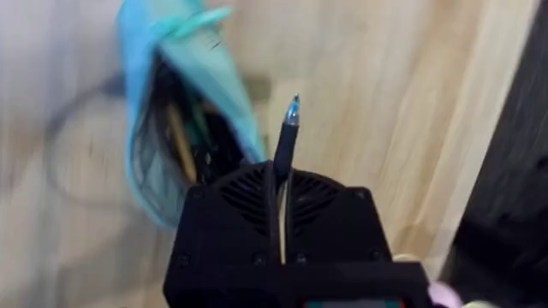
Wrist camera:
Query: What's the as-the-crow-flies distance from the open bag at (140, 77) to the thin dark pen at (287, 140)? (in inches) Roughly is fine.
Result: 6 inches
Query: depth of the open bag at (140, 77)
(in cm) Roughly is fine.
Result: 25 centimetres or so.
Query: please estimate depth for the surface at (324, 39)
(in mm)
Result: Somewhere near 364 millimetres.
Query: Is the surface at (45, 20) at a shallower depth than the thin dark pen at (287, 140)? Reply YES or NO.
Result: NO
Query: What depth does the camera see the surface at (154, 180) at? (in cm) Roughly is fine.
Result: Depth: 30 centimetres.
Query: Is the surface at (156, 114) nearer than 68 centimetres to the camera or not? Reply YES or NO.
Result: YES
